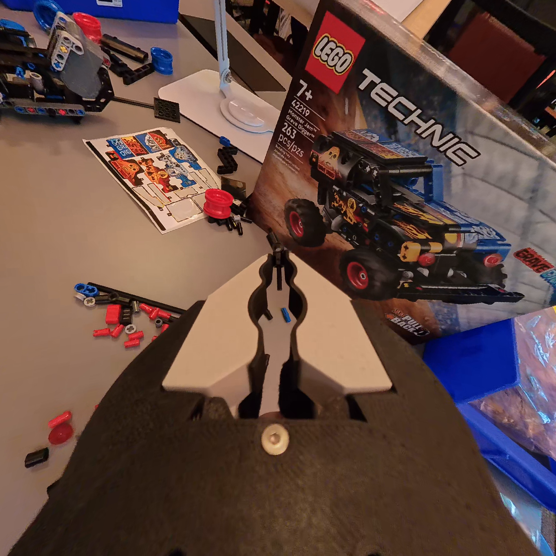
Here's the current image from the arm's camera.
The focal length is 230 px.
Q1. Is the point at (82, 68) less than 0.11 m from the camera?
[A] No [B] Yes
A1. A

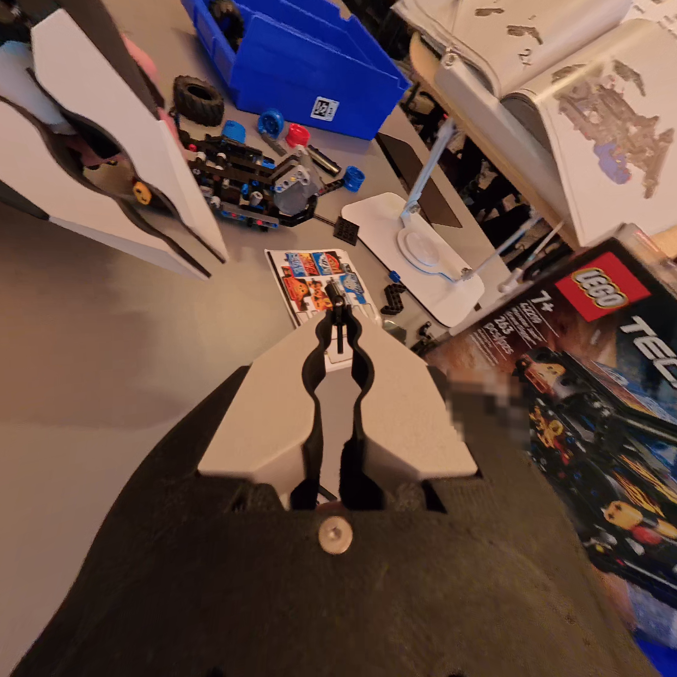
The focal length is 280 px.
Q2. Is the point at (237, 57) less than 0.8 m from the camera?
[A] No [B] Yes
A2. B

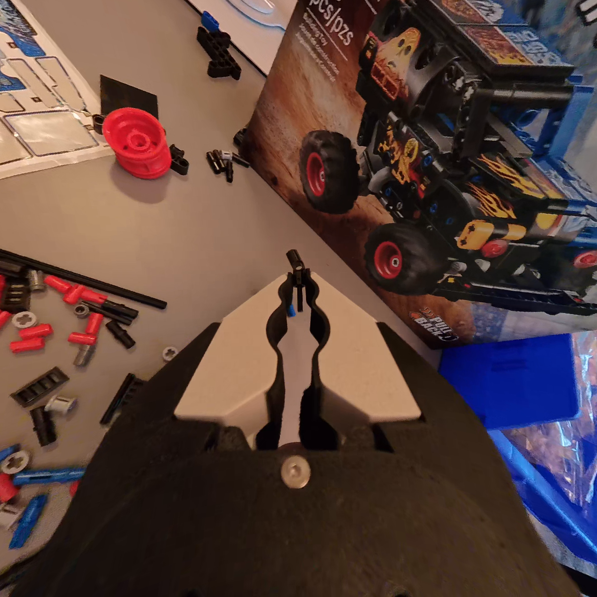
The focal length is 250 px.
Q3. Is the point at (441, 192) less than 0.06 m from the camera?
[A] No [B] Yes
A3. A

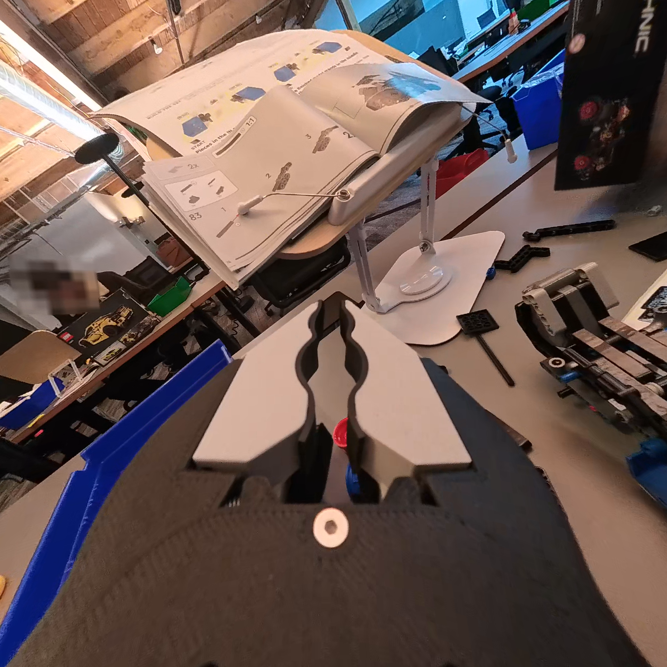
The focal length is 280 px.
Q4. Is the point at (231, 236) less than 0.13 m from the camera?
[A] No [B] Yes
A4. A

